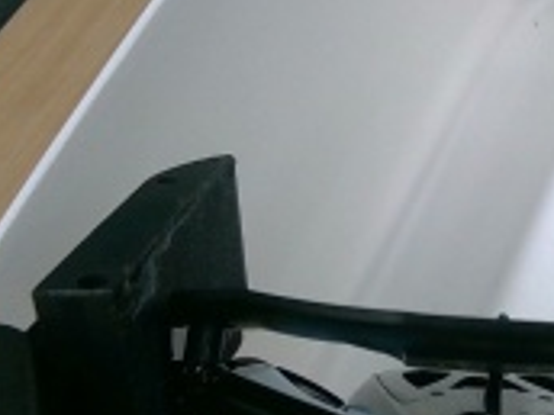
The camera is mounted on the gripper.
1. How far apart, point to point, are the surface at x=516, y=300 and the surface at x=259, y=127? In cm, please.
11.7 centimeters
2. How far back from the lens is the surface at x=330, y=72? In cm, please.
20.6 centimeters
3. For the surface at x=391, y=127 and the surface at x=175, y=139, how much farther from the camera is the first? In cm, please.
8.4 centimeters
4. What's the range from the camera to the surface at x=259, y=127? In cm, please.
18.7 centimeters
